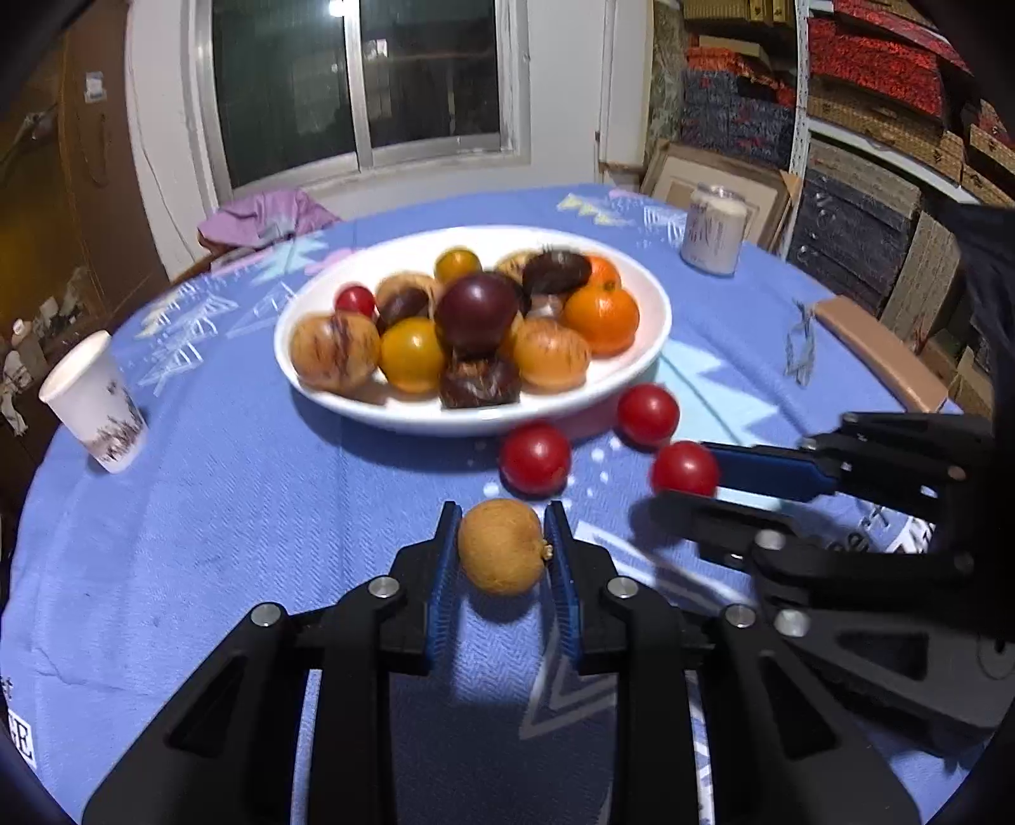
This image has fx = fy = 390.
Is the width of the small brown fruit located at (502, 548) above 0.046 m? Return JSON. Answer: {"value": false}
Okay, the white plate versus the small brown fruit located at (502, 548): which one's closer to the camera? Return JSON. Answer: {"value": "small brown fruit"}
